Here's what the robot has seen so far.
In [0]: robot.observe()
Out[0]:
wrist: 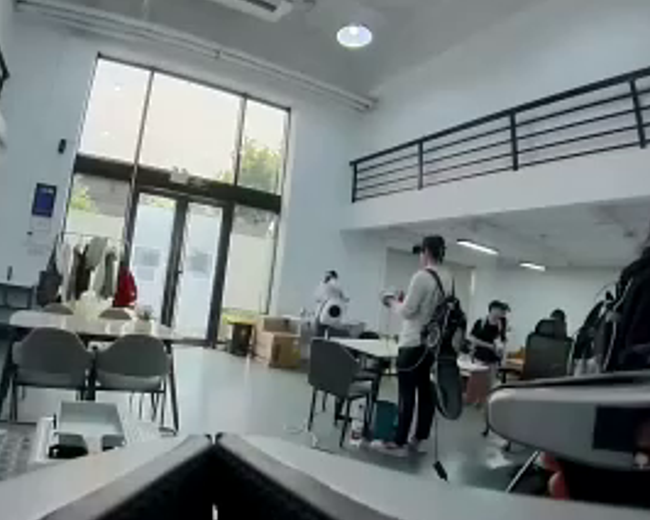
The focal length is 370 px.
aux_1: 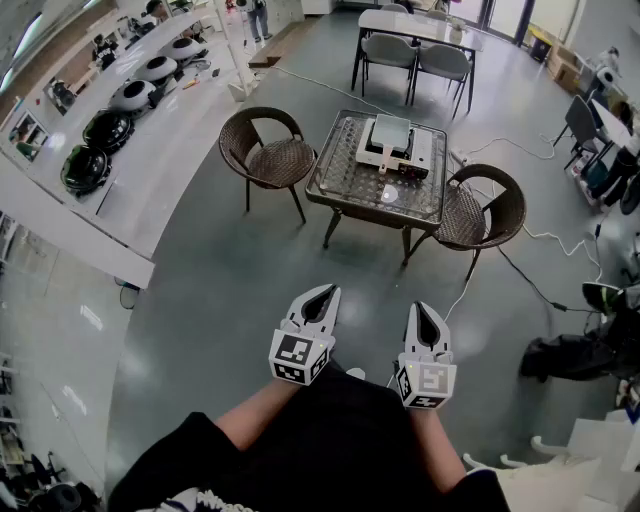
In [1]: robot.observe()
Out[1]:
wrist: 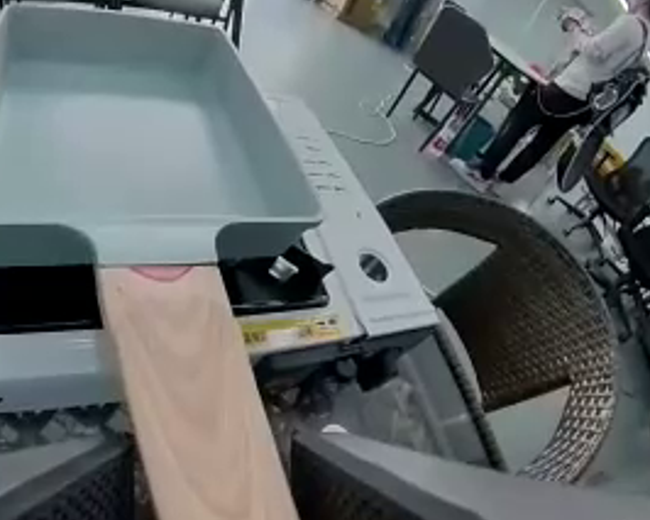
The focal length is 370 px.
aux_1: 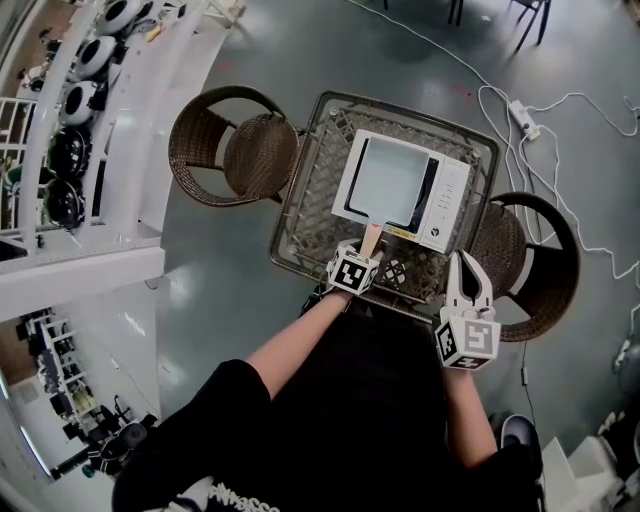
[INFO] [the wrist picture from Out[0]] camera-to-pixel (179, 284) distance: 5.37m.
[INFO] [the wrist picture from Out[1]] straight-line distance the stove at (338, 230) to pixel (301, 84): 2.24m.
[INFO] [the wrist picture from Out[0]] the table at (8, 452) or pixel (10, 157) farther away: Pixel (10, 157).
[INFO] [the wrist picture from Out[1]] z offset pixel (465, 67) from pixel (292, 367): 1.72m.
